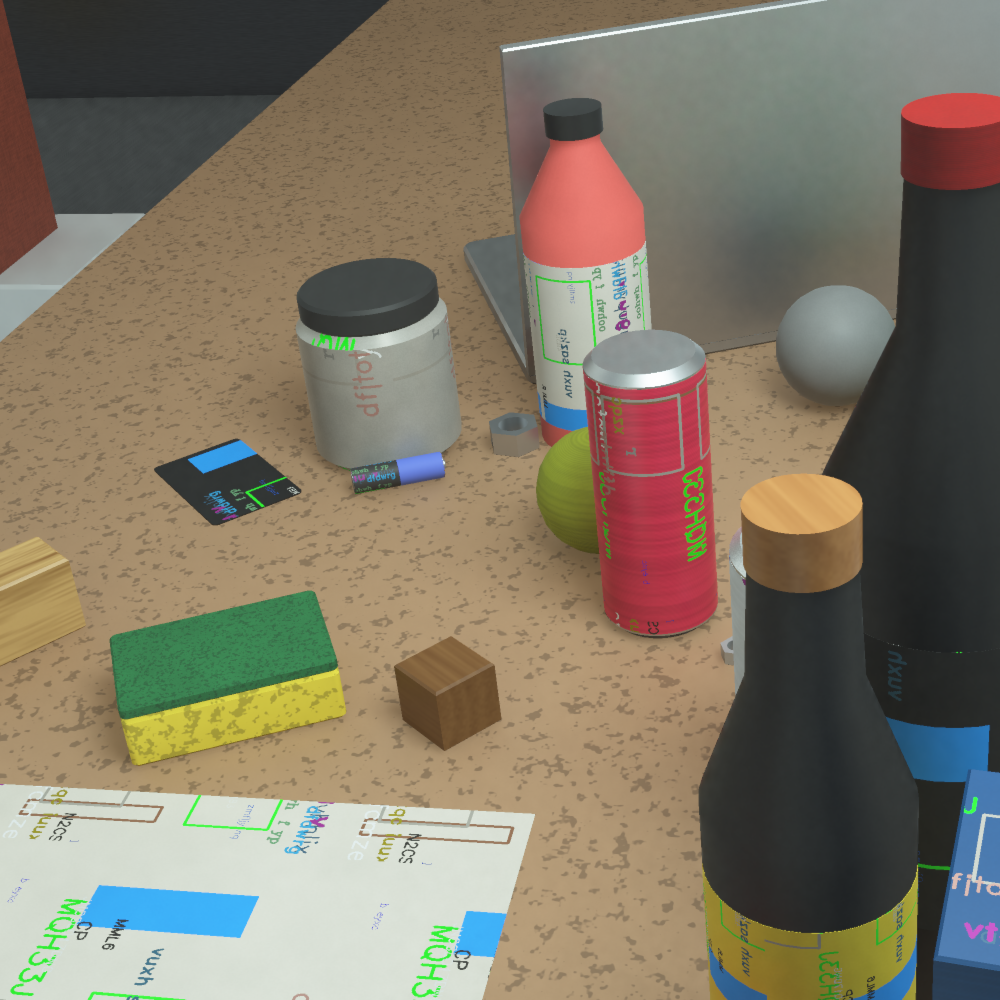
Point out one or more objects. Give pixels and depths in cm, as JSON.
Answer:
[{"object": "ball", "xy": [832, 343], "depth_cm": 93.0}, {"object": "card", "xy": [227, 481], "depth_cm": 96.8}]

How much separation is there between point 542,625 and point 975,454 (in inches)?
13.85

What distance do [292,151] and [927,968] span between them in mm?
1060

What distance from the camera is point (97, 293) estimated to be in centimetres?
123.9

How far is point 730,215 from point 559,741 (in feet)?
1.265

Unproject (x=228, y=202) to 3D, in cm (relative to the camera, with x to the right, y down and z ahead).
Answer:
(-21.6, -23.7, 138.0)

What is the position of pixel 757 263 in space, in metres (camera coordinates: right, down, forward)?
(0.151, -0.138, 1.016)

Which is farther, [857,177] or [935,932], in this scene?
[857,177]

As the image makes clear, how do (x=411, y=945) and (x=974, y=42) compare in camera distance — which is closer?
(x=411, y=945)

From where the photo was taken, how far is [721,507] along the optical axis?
88.9cm

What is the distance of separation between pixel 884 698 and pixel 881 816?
0.252 ft

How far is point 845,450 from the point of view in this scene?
0.515m

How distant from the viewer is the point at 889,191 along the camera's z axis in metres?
1.007

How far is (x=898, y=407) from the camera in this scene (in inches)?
19.47

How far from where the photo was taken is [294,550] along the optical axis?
896 mm

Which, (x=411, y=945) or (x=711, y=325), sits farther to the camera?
(x=711, y=325)

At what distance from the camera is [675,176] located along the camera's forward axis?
0.972m

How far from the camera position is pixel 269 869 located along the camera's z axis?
0.683 metres
